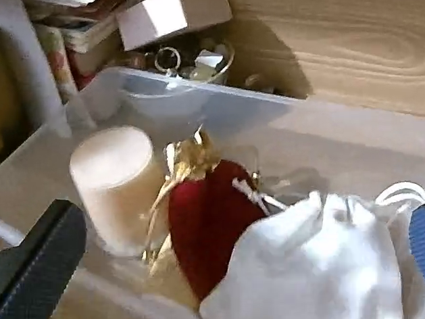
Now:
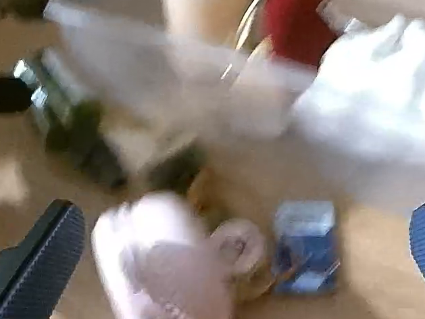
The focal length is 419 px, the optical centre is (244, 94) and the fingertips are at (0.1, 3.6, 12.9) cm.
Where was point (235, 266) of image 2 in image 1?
out of view
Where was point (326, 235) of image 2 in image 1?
out of view
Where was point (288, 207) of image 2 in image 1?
out of view
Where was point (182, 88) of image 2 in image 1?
[96, 285]
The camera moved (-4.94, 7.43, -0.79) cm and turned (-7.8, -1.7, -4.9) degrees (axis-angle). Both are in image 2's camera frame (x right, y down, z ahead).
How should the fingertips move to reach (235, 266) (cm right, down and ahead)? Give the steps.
In image 1: out of view, so can't triangulate
Depth by eye ≈ 15.7 cm
Right of the camera ≈ -0.4 cm
Down from the camera ≈ 6.8 cm
Offset = (right, down, depth) − fingertips = (-0.4, 6.8, 15.7) − (0.1, 3.6, 12.9) = (-0.5, 3.2, 2.8) cm
Is that point where the fingertips would close? no
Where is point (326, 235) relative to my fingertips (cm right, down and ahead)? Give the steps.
In image 1: out of view, so can't triangulate
Depth by eye ≈ 18.6 cm
Right of the camera ≈ 3.8 cm
Down from the camera ≈ 6.6 cm
Offset = (right, down, depth) − fingertips = (3.8, 6.6, 18.6) − (0.1, 3.6, 12.9) = (3.7, 3.0, 5.7) cm
Is that point where the fingertips would close? no
